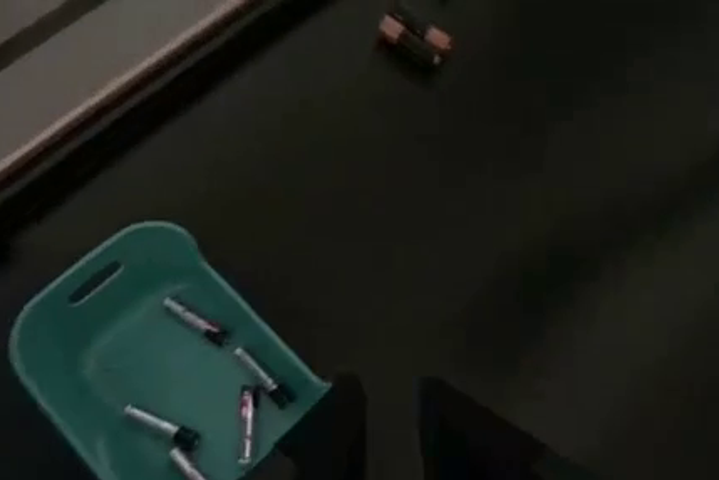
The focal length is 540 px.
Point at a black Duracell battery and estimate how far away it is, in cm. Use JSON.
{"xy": [215, 333], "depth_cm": 31.1}
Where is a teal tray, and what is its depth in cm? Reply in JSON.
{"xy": [106, 354], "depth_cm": 30.9}
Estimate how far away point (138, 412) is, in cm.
29.7
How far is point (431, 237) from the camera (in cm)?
34.7
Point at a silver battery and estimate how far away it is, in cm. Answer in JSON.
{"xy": [181, 460], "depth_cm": 28.7}
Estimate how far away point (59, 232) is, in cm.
33.9
